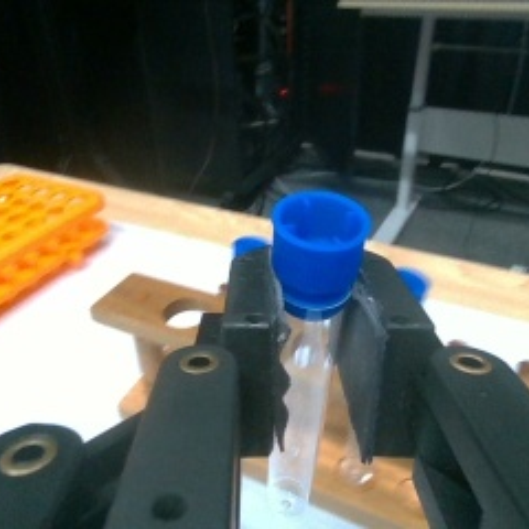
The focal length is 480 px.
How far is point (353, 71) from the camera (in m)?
1.544
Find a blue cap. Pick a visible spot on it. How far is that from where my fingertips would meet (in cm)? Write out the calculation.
Where the fingertips would meet: pixel (297, 292), depth: about 11.2 cm
Blue cap: pixel (320, 219), depth: about 8.1 cm
Ahead = object depth - fingertip depth = 8.1 - 11.2 = -3.1 cm
Right of the fingertips: about 0.2 cm
Down from the fingertips: about -1.4 cm
Total distance = sqrt(ahead^2 + right^2 + down^2) = sqrt((-3.1)^2 + 0.2^2 + (-1.4)^2) = 3.4 cm
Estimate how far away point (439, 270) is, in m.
0.427
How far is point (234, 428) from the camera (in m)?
0.057
